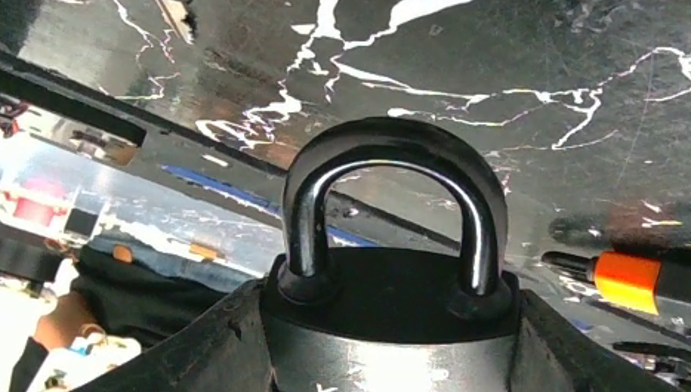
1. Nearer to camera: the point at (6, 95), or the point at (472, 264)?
The point at (472, 264).
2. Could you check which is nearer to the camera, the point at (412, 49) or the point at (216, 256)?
The point at (412, 49).
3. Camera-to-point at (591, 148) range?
176 millimeters.
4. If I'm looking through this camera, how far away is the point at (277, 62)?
187 millimeters.
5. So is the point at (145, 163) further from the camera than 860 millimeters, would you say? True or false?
False.
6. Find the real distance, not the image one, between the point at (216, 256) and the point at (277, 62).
605 millimeters.
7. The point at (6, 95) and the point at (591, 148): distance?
280 millimeters.
